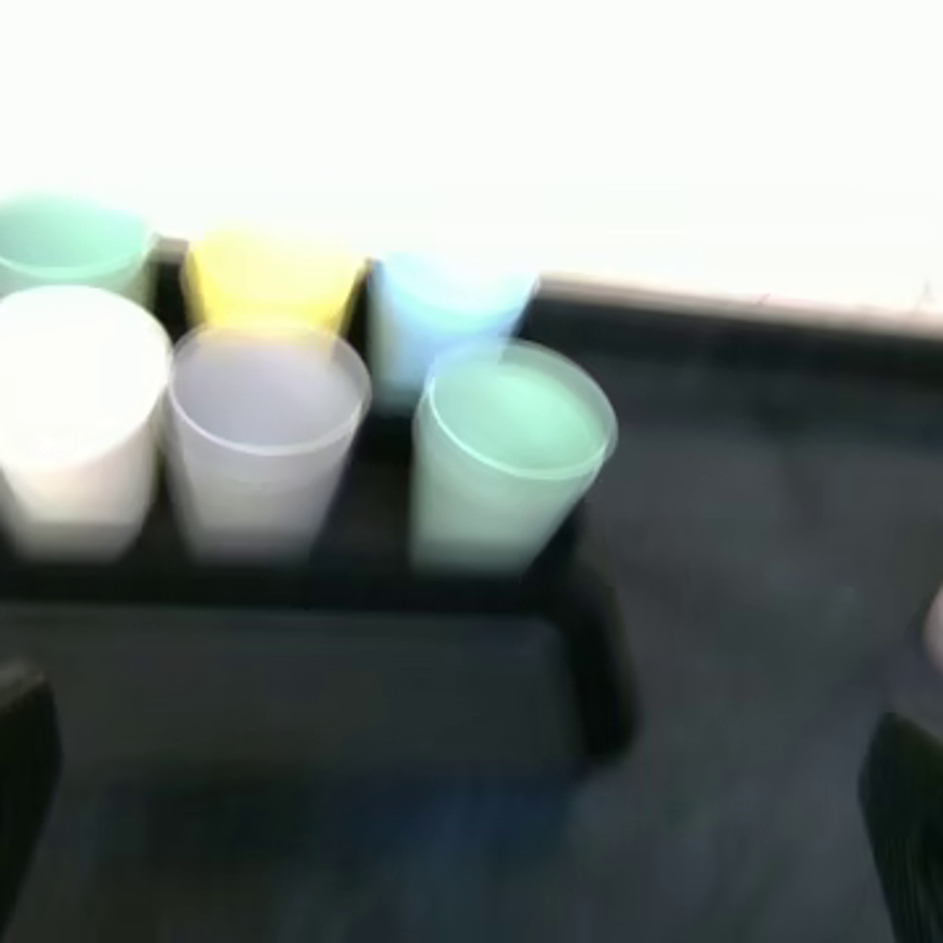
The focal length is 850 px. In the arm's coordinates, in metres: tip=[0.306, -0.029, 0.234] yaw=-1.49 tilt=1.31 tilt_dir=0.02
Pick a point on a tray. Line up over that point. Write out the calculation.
Tray: pixel (255, 692)
Spot straight below the gripper: below the picture
Gap right in the picture ≈ -0.034 m
Gap up in the picture ≈ 0.138 m
Picture right, in the arm's axes = (cos(yaw), sin(yaw)) = (cos(-1.49), sin(-1.49)) = (0.081, -0.997)
Picture up, in the arm's axes = (-sin(yaw), cos(yaw)) = (0.997, 0.081)
Move = gap right * picture right + gap up * picture up = -0.034 * (0.081, -0.997) + 0.138 * (0.997, 0.081) = (0.135, 0.045) m
Target = tip + move = (0.306, -0.029) + (0.135, 0.045) = (0.441, 0.016) m
Length of the move = sqrt(0.135^2 + 0.045^2) = 0.142 m
Already lined up (within 0.02 m)? 0.142 >= 0.02, so no
